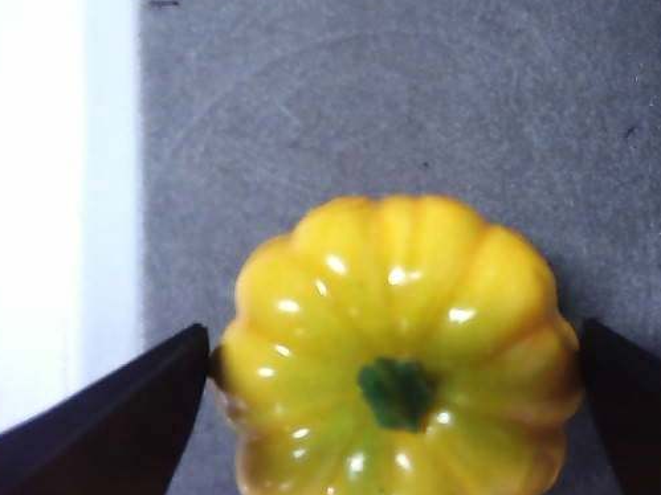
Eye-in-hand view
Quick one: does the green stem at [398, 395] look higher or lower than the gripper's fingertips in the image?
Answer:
Lower
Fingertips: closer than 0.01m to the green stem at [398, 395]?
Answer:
No
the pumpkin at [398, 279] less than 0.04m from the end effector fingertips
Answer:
Yes
